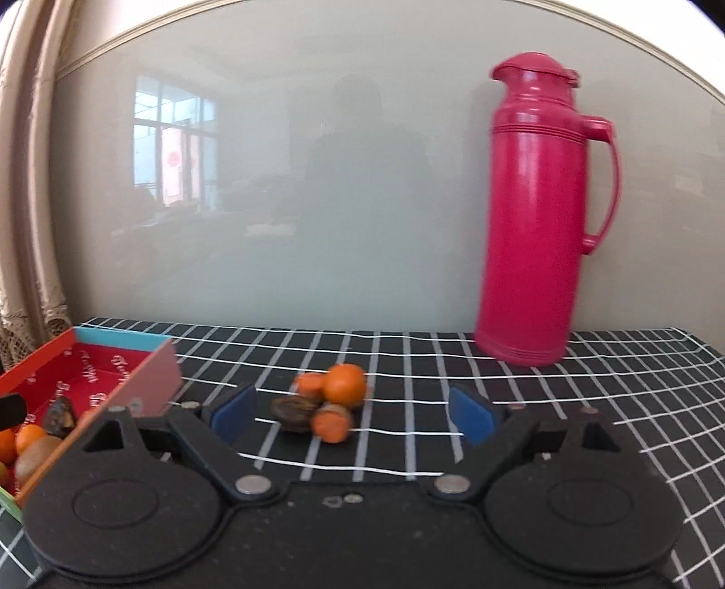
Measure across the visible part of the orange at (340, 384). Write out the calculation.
Real size ≈ 3.8 cm
Edge pixels: (324, 382), (366, 388)
Size in the image = √((366 - 324)² + (388 - 382)²) = 42 px
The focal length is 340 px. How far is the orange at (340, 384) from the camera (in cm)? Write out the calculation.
Distance = focal length × real size / size in the image = 340 × 3.8 / 42 = 30.8 cm
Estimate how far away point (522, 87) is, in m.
0.299
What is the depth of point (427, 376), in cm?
36.2
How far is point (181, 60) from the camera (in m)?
0.388
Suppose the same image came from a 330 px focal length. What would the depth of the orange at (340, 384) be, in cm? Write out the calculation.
Distance = focal length × real size / size in the image = 330 × 3.8 / 42 = 29.9 cm
